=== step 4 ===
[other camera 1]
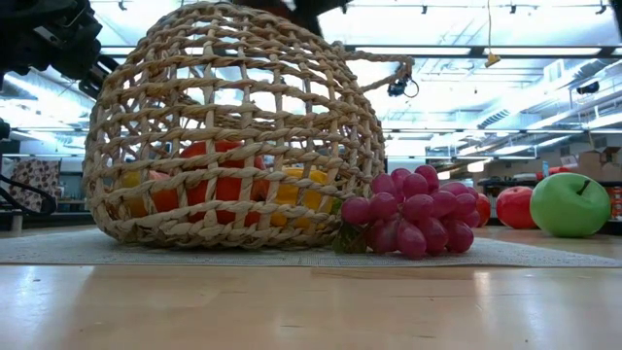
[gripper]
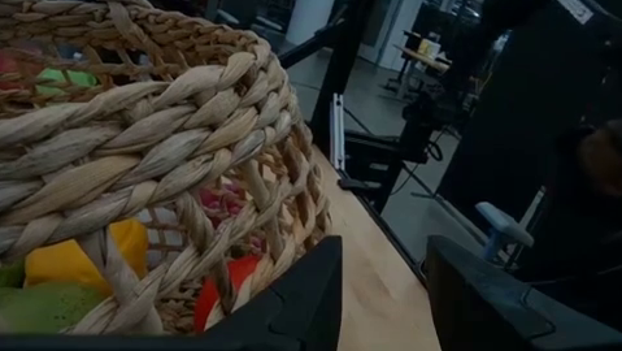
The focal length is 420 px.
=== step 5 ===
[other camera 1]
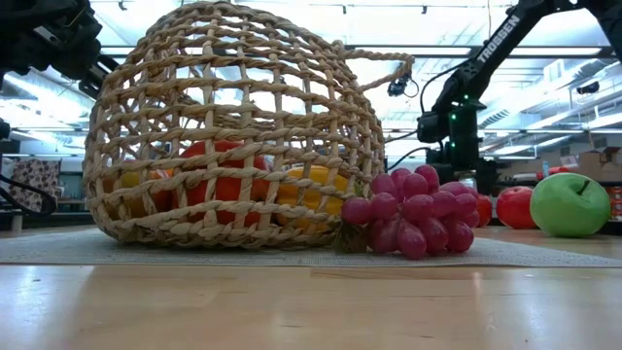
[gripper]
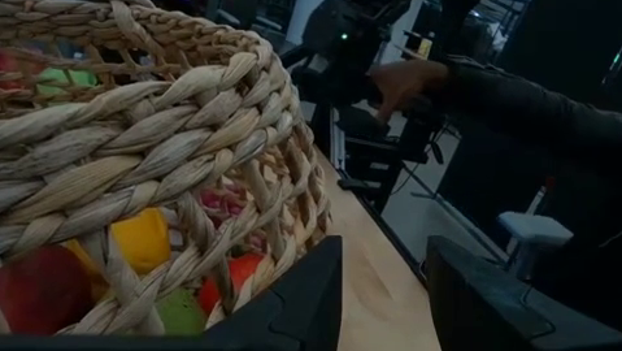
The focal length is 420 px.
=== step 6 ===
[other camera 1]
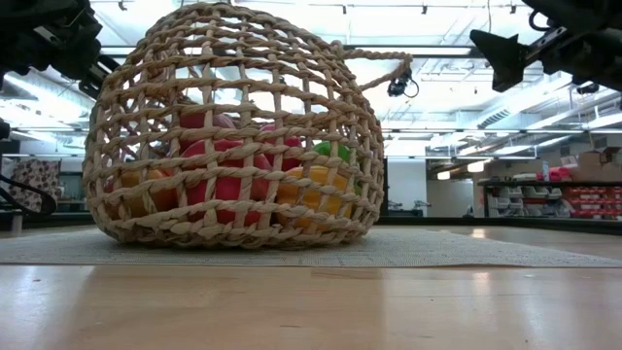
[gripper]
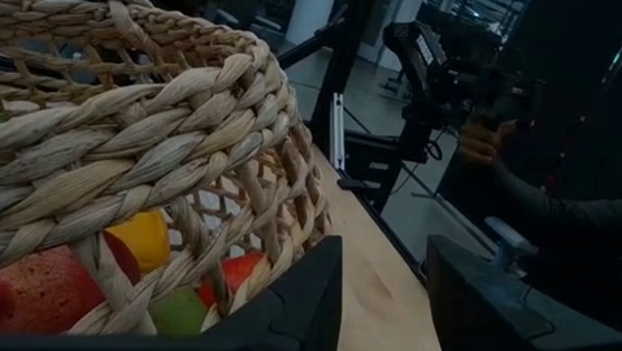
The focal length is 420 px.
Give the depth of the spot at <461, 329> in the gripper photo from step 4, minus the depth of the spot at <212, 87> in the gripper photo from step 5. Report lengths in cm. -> -2.9
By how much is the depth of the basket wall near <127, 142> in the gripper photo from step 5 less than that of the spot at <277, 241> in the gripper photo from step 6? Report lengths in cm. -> 3.5
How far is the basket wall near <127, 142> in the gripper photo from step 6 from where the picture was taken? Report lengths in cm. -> 9.4
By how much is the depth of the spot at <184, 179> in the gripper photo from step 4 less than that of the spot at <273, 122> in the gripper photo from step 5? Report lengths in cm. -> 2.7
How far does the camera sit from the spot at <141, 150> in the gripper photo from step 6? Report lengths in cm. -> 9.7
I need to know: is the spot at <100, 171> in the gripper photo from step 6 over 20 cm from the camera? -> no
